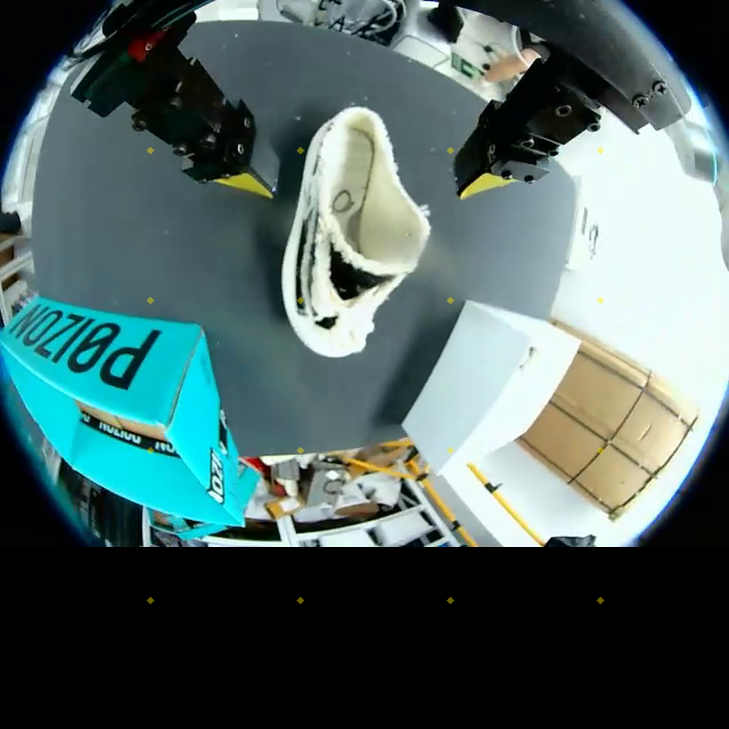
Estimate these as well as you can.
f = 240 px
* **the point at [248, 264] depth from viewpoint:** 0.24 m
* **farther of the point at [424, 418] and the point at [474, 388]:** the point at [424, 418]
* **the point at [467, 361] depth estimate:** 0.34 m
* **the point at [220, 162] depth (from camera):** 0.07 m
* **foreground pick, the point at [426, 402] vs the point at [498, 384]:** the point at [498, 384]
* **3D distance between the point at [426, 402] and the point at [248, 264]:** 0.38 m
